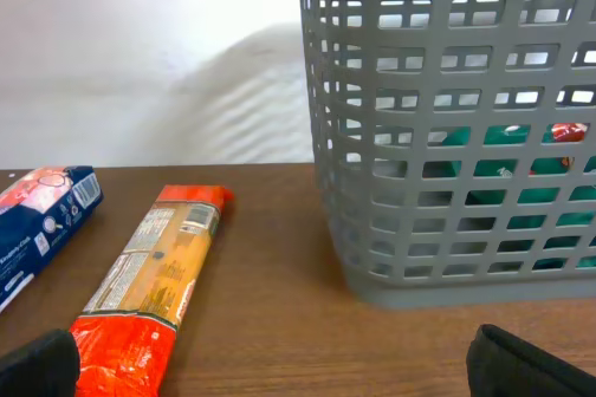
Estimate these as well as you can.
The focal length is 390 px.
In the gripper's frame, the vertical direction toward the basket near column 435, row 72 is up.
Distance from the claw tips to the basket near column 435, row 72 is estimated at 17.4 centimetres.
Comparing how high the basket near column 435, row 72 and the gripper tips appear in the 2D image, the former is higher.
